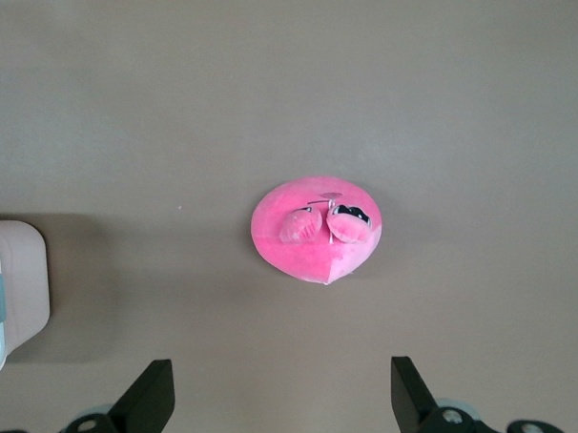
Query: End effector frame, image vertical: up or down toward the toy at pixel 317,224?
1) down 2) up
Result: 2) up
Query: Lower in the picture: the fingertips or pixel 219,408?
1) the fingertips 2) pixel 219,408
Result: 2) pixel 219,408
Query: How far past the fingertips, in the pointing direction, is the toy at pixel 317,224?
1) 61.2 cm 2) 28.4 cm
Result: 2) 28.4 cm
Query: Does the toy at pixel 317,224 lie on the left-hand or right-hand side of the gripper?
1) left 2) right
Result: 2) right
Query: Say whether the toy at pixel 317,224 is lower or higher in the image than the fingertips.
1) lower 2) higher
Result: 2) higher
